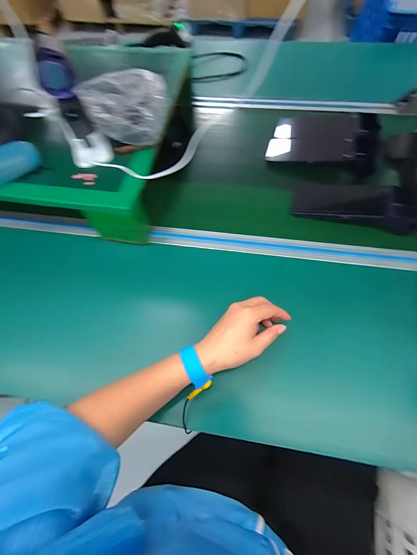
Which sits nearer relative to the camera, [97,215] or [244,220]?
[97,215]

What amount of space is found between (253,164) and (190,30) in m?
2.186

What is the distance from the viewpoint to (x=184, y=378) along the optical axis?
0.324 m

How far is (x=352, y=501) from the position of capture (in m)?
0.430

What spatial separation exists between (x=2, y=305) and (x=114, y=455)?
2.577 ft

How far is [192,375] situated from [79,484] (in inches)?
5.80

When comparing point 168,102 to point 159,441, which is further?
point 159,441

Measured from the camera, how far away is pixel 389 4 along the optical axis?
81.8 cm

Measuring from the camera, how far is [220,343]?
33.4 centimetres

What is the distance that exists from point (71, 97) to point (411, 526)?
30.06 inches

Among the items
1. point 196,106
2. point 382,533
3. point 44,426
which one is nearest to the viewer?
point 44,426

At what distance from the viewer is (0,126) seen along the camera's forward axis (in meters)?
0.494

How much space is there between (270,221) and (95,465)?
0.740m

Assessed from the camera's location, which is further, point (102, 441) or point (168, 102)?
point (168, 102)

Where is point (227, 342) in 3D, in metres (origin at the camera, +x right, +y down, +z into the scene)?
(0.024, 0.085, 0.333)

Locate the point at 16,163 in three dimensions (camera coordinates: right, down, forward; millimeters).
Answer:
(-337, -200, 452)

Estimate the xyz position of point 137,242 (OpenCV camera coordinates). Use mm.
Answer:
(-139, -68, 502)

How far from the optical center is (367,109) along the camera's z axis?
658 millimetres

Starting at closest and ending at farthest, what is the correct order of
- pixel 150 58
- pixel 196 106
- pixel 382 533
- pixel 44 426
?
1. pixel 44 426
2. pixel 382 533
3. pixel 150 58
4. pixel 196 106

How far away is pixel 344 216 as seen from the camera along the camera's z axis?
48.6 cm

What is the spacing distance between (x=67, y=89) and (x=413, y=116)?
758mm

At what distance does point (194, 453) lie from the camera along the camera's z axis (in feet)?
1.590

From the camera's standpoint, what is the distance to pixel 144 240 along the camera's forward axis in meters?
0.504
